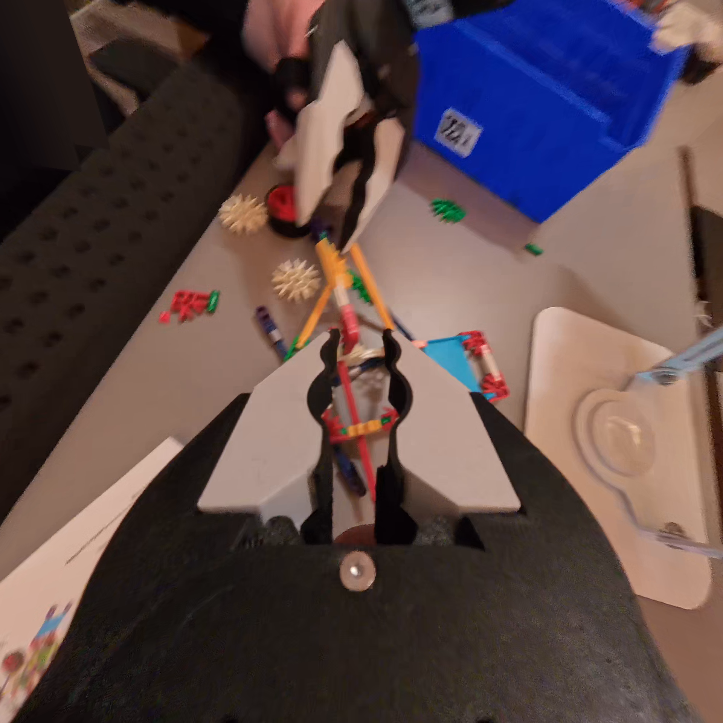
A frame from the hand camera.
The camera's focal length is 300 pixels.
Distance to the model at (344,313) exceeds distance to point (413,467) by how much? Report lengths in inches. roughly 4.8 inches
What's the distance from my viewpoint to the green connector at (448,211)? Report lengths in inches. roughly 12.2 inches
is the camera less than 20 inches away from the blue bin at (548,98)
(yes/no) yes
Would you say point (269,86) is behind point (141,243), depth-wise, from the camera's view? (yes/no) yes
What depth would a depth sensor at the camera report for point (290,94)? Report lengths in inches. roughly 7.5 inches
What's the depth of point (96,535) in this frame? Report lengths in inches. roughly 6.4 inches
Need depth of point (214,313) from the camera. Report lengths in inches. roughly 9.2 inches
